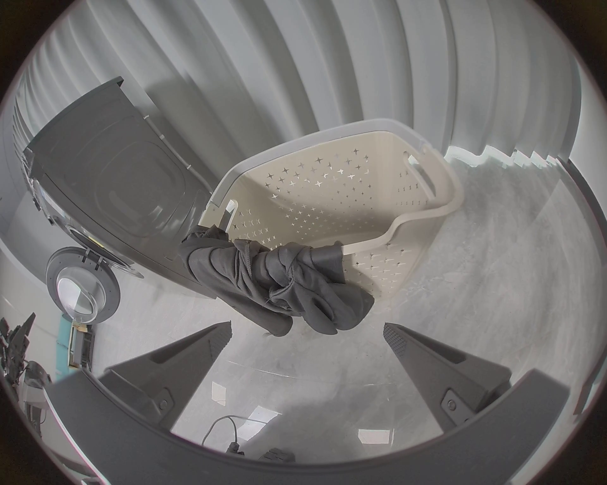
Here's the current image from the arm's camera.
**How much farther than point (x=294, y=144) is point (x=236, y=358) from the camera? In centimetres, please.**
Around 13.9 centimeters.

**I want to know how far the garment located at (x=278, y=281) is from the camera. In centimetres, please.**
Around 19.1 centimeters.

**In terms of depth, which comes first from the camera: point (x=359, y=379) or point (x=244, y=280)?**
Point (x=244, y=280).

**what depth is point (x=368, y=366) at
In centimetres, please.**
Around 33.0 centimeters.

**Distance of point (x=337, y=181) from the lens? In centimetres, please.**
Around 37.4 centimeters.

